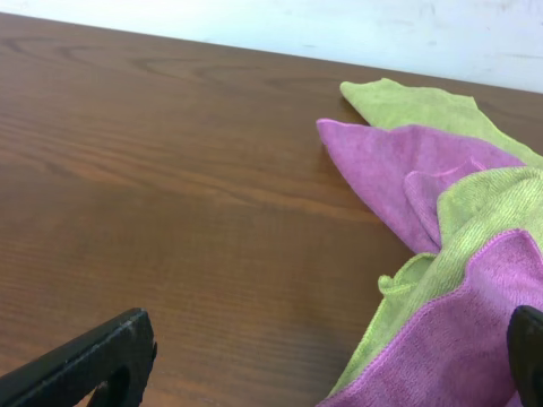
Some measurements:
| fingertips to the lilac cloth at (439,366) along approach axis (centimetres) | 7.3 |
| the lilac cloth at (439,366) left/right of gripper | right |
